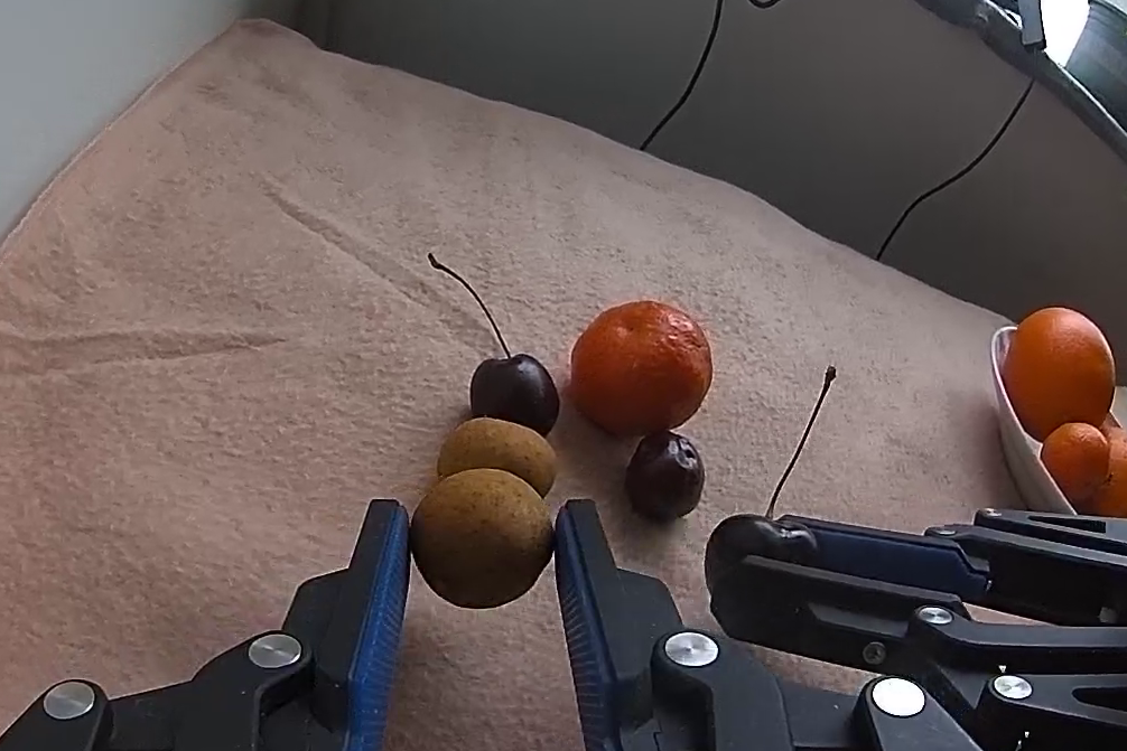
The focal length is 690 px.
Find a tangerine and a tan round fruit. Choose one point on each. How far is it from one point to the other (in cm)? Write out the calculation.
Tangerine: pixel (641, 367), depth ≈ 18.3 cm
Tan round fruit: pixel (481, 540), depth ≈ 12.1 cm
Offset in the image plane ≈ 5.2 cm
Depth offset = 18.3 − 12.1 = 6.2 cm
Distance = √(offset in the image plane² + depth offset²) = √(5.2² + 6.2²) = 8.1 cm
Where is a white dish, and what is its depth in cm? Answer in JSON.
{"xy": [1014, 449], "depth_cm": 24.9}
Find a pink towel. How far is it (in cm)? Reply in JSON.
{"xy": [104, 383], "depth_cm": 14.9}
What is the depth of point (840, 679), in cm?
15.6
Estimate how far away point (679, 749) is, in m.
0.07
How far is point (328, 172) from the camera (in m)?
0.24
